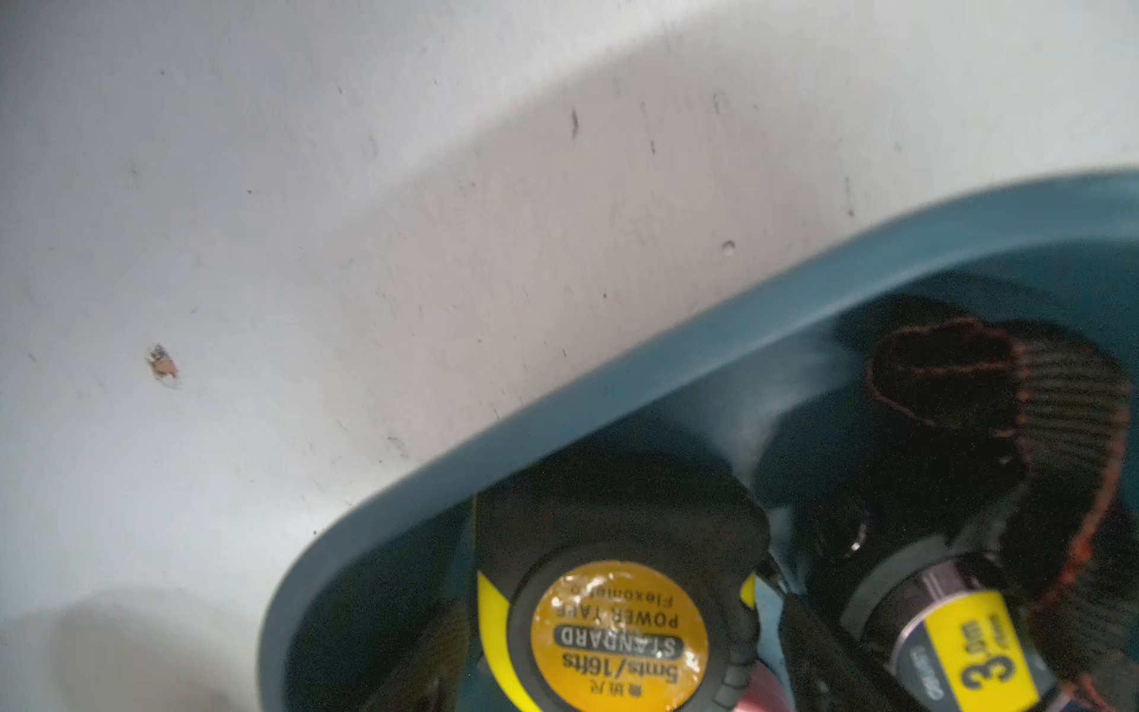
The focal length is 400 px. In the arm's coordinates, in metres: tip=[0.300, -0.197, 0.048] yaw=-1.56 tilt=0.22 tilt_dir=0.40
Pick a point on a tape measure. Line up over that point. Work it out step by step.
Tape measure: pixel (619, 629)
Going straight down, the gripper lands at: (595, 599)
Gap right in the image ~ 0.006 m
Gap up in the image ~ 0.005 m, ignoring height (the point only appears below the landing spot because of the viewpoint)
Image right, in the arm's axes = (cos(yaw), sin(yaw)) = (cos(-1.56), sin(-1.56)) = (0.011, -1.000)
Image up, in the arm's axes = (-sin(yaw), cos(yaw)) = (1.000, 0.011)
Move = gap right * image right + gap up * image up = 0.006 * (0.011, -1.000) + 0.005 * (1.000, 0.011) = (0.005, -0.006) m
Target = tip + move = (0.300, -0.197) + (0.005, -0.006) = (0.305, -0.203) m
Distance to move = sqrt(0.005**2 + (-0.006)**2) = 0.008 m
Lined up before the move (within 0.02 m)? 0.008 < 0.02, so yes
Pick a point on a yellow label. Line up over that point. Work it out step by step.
Yellow label: pixel (979, 653)
Going straight down, the gripper lands at: (595, 599)
Gap right in the image ~ 0.083 m
Gap up in the image ~ -0.004 m
Image right, in the arm's axes = (cos(yaw), sin(yaw)) = (cos(-1.56), sin(-1.56)) = (0.011, -1.000)
Image up, in the arm's axes = (-sin(yaw), cos(yaw)) = (1.000, 0.011)
Move = gap right * image right + gap up * image up = 0.083 * (0.011, -1.000) + (-0.004) * (1.000, 0.011) = (-0.003, -0.083) m
Target = tip + move = (0.300, -0.197) + (-0.003, -0.083) = (0.297, -0.280) m
Distance to move = sqrt((-0.003)**2 + (-0.083)**2) = 0.083 m
Lined up before the move (within 0.02 m)? 0.083 >= 0.02, so no
